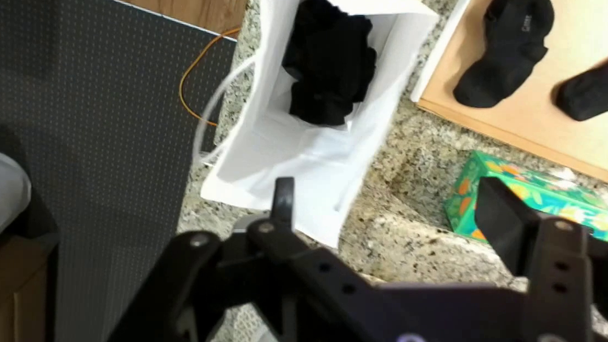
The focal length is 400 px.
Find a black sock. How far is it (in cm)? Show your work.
Position in the image: (518, 18)
Endpoints: (485, 38), (539, 60)
Apparent size = sqrt((539 - 485)^2 + (60 - 38)^2) = 58 px
True size ≈ 8.7 cm
Distance = focal length * true size / apparent size = 400 * 8.7 / 58 = 60.0 cm
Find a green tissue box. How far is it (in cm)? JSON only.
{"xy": [550, 194], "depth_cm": 61.9}
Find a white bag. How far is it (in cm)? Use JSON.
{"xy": [275, 146], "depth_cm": 53.3}
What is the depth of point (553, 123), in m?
0.664
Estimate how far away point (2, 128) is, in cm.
166.2
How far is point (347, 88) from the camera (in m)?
0.607
